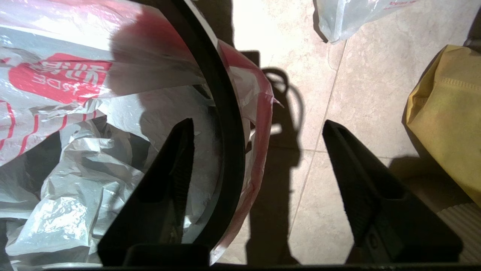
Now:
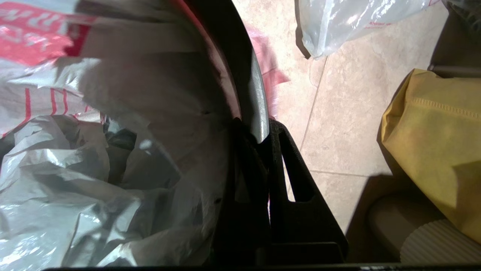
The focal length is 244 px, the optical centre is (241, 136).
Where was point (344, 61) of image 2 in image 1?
[365, 42]
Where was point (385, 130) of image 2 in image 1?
[411, 111]
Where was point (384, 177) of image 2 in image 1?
[410, 159]
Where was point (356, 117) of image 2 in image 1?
[379, 99]
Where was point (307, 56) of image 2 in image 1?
[325, 40]
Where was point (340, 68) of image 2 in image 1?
[361, 50]
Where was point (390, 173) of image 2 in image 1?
[416, 155]
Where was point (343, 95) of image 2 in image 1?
[365, 77]
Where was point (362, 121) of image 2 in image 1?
[385, 103]
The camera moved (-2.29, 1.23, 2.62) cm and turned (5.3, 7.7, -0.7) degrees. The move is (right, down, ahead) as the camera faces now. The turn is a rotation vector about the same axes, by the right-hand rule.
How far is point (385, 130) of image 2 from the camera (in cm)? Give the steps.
Match in image 1: (411, 111)
Lens distortion: small
Corrected for the turn = (411, 111) rotated by (-5.3, -7.7, 0.7) degrees = (366, 136)
Parallax in x = 366 - 385 = -19 px
Pixels from centre = 366 - 241 = 125 px
Depth = (focal length · move right - pixels from centre · move ahead) / parallax = (244 · (-2.29) - 125 · 2.62) / (-19) = (-558.76 - 327.5) / (-19) = -886.26 / (-19) = 46.6 cm
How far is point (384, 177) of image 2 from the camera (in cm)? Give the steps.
Match in image 1: (410, 159)
Lens distortion: small
Corrected for the turn = (410, 159) rotated by (-5.3, -7.7, 0.7) degrees = (367, 181)
Parallax in x = 367 - 384 = -17 px
Pixels from centre = 367 - 241 = 126 px
Depth = (focal length · move right - pixels from centre · move ahead) / parallax = (244 · (-2.29) - 126 · 2.62) / (-17) = (-558.76 - 330.12) / (-17) = -888.88 / (-17) = 52.3 cm
